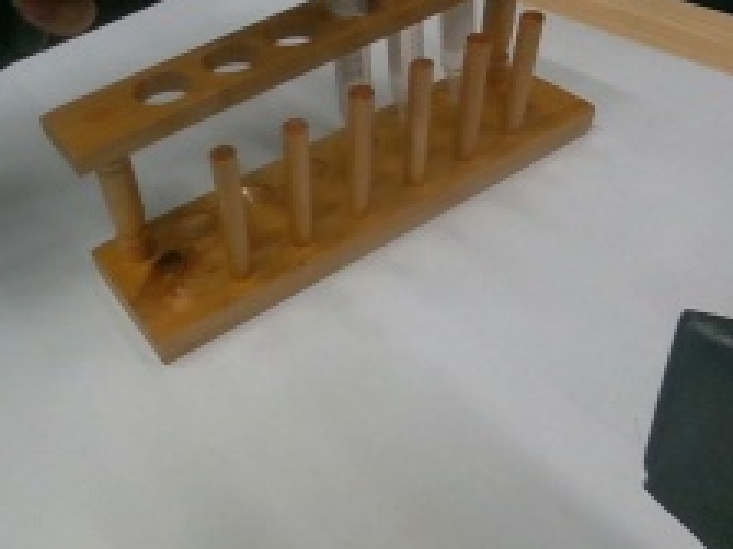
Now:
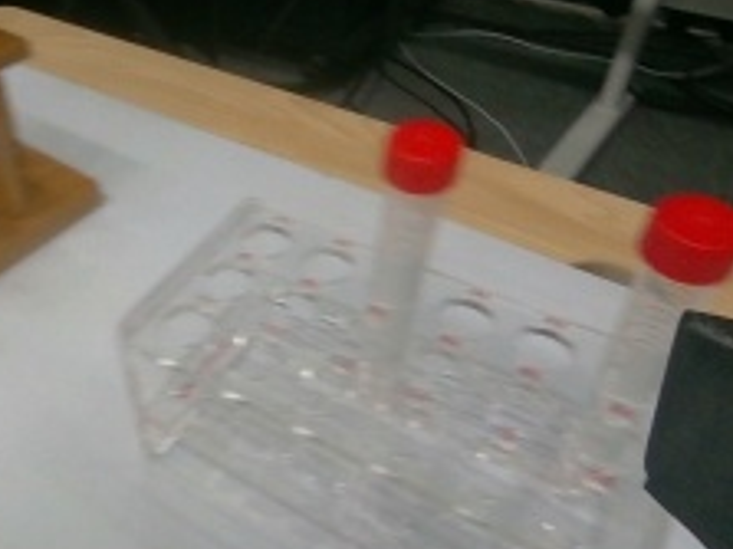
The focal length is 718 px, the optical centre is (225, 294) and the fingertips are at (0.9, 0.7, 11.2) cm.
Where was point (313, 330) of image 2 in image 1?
out of view
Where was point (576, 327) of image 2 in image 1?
out of view
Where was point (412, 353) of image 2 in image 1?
out of view
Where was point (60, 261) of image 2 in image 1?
[551, 184]
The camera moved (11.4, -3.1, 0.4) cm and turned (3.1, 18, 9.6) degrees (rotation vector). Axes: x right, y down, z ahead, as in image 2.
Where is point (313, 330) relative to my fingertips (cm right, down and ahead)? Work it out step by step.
Same point in image 1: out of view, so can't triangulate
Depth by eye ≈ 22.2 cm
Right of the camera = (x - centre x) × depth / focal length = (313 - 225) × 22.2 / 718 = 2.7 cm
Down from the camera = (y - centre y) × depth / focal length = (330 - 294) × 22.2 / 718 = 1.1 cm
From the fingertips = (right, down, depth) - fingertips = (2.7, 1.1, 22.2) - (0.9, 0.7, 11.2) = (1.8, 0.4, 11.0) cm
Would the fingertips close on that exact spot? no
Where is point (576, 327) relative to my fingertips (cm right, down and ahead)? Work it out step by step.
Same point in image 1: out of view, so can't triangulate
Depth by eye ≈ 21.7 cm
Right of the camera = (x - centre x) × depth / focal length = (576 - 225) × 21.7 / 718 = 10.6 cm
Down from the camera = (y - centre y) × depth / focal length = (327 - 294) × 21.7 / 718 = 1.0 cm
From the fingertips = (right, down, depth) - fingertips = (10.6, 1.0, 21.7) - (0.9, 0.7, 11.2) = (9.7, 0.3, 10.5) cm
Would the fingertips close on that exact spot? no
